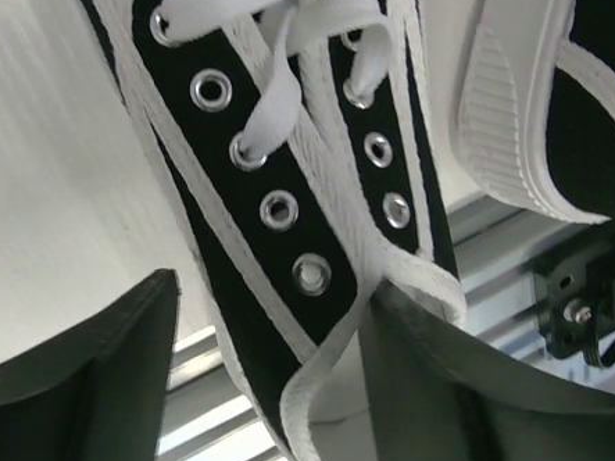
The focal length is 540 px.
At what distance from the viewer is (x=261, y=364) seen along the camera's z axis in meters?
0.135

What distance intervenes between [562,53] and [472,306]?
0.447 ft

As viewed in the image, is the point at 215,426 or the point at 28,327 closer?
the point at 28,327

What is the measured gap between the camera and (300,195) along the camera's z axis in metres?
0.119

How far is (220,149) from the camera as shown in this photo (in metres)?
0.116

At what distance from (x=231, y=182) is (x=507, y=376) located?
0.220ft

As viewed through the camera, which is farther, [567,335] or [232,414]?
[567,335]

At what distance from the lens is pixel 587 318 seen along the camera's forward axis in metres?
0.288

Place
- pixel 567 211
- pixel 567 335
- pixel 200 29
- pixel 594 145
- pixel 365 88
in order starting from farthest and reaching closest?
pixel 567 335
pixel 567 211
pixel 594 145
pixel 365 88
pixel 200 29

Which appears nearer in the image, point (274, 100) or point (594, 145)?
point (274, 100)

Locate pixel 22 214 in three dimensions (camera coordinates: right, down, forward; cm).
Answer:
(-9.1, -0.5, 16.5)

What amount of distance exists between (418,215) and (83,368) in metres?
0.088

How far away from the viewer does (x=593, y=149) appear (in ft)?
0.554

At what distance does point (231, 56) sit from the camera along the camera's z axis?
0.110 m

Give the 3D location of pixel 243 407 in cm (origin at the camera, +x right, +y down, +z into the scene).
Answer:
(-2.9, 7.9, 24.2)

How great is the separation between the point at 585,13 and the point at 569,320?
0.176 m

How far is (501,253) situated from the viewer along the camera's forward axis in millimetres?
264

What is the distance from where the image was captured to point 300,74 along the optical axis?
12.3 centimetres

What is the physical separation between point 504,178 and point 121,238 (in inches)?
5.47

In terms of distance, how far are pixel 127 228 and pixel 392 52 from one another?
10.4 cm

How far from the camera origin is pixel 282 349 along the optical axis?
0.128 metres

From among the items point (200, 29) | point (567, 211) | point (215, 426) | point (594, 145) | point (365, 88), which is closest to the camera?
point (200, 29)

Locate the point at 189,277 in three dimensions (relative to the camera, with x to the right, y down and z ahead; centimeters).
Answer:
(-4.4, 1.7, 20.0)
